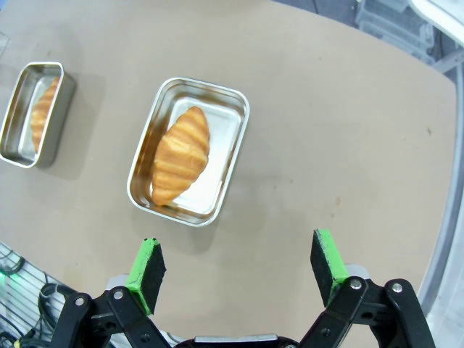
Can you work out the 3D position of the bread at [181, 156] relative to the camera? Please use x right, y down, z forward and give the numbers in centimeters.
[-6.5, -3.0, 33.7]

